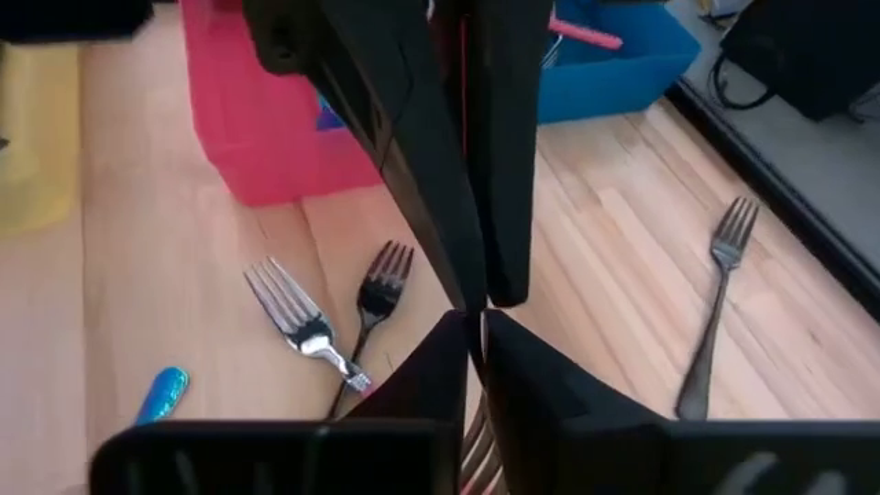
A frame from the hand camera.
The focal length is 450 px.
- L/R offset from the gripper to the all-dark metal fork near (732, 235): right 23.5 cm
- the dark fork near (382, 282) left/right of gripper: left
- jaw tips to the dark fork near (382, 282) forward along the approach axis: 16.4 cm
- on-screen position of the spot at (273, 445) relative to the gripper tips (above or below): below
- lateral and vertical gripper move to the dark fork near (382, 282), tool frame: left 4.5 cm, down 6.4 cm
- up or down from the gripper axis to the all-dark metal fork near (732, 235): down
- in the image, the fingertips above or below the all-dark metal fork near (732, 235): below
